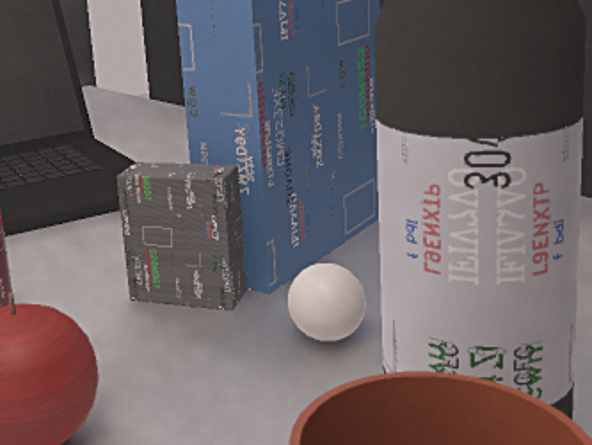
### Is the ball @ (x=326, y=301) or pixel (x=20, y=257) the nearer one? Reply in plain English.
I'd say the ball @ (x=326, y=301).

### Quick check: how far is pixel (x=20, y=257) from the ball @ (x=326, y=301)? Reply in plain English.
27.0 centimetres or so.

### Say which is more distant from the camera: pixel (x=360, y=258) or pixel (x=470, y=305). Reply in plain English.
Pixel (x=360, y=258) is more distant.

